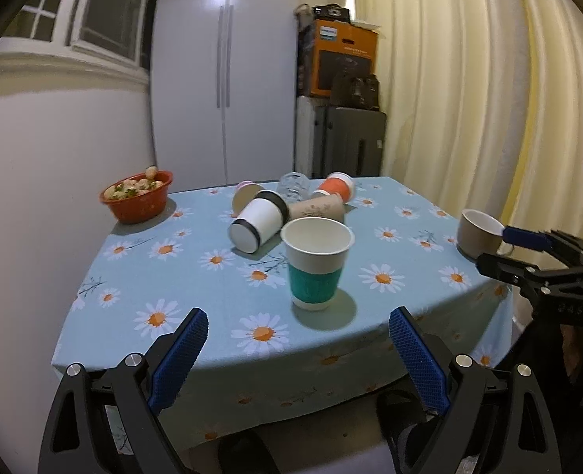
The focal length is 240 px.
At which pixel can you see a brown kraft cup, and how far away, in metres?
(319, 209), 0.396 metres

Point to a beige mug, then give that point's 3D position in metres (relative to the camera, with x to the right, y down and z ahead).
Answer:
(478, 233), at (0.323, -0.009, 0.330)

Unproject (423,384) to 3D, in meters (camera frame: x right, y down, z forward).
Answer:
(0.049, 0.054, 0.068)

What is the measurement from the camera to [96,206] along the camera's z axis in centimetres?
72.6

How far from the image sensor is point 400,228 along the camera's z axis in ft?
1.49

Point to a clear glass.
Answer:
(295, 185)

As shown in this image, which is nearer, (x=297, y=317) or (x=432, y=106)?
(x=297, y=317)

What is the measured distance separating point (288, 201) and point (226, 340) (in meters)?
0.28

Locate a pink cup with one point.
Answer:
[246,192]

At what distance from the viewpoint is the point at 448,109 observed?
849 millimetres

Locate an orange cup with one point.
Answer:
(336, 186)

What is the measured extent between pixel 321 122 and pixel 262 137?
1.576 ft

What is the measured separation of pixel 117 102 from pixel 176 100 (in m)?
0.56

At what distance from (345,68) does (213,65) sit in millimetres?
854

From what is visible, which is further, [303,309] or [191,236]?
[191,236]

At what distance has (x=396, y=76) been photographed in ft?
3.51

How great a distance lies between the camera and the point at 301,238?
0.28m

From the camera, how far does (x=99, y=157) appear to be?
0.73m

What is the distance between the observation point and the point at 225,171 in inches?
66.35

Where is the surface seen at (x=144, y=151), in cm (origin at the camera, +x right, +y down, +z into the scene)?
(-95.7, -56.1, 130.3)

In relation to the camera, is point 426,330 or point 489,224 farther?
point 489,224

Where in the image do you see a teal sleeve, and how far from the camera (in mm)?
(315, 287), 251 mm

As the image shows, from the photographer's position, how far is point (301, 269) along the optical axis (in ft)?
0.79
